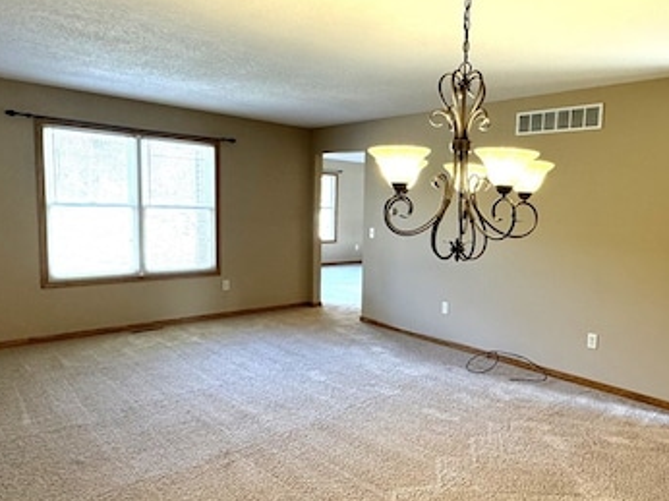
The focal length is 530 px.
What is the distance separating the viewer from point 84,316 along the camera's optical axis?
234 inches

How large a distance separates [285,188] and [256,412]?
3.92 m

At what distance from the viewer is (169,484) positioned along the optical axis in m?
2.89

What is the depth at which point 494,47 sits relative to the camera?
3219mm

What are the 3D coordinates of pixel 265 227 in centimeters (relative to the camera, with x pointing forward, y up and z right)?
(708, 29, -79)

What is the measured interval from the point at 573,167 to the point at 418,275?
2127 mm

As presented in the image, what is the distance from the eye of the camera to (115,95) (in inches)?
230

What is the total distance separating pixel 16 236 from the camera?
218 inches

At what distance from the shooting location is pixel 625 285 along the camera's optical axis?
3.81 meters

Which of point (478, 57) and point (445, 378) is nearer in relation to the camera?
point (478, 57)

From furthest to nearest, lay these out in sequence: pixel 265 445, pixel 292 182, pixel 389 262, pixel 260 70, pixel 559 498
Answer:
pixel 292 182 → pixel 389 262 → pixel 260 70 → pixel 265 445 → pixel 559 498

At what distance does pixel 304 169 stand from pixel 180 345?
114 inches

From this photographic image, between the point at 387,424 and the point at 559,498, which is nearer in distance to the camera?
the point at 559,498

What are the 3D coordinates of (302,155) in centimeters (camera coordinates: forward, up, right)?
(729, 125, -35)

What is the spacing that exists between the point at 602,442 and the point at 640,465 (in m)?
0.32

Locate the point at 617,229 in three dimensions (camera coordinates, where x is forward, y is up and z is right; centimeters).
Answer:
(385, 17, 224)

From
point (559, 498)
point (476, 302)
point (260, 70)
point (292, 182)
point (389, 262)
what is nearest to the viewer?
point (559, 498)

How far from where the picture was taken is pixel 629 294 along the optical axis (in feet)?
12.4

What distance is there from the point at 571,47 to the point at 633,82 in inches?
40.7

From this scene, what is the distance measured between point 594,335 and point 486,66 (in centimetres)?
229

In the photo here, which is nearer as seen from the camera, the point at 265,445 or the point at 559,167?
the point at 265,445

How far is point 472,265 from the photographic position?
5056 millimetres

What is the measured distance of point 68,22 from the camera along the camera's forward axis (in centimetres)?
346
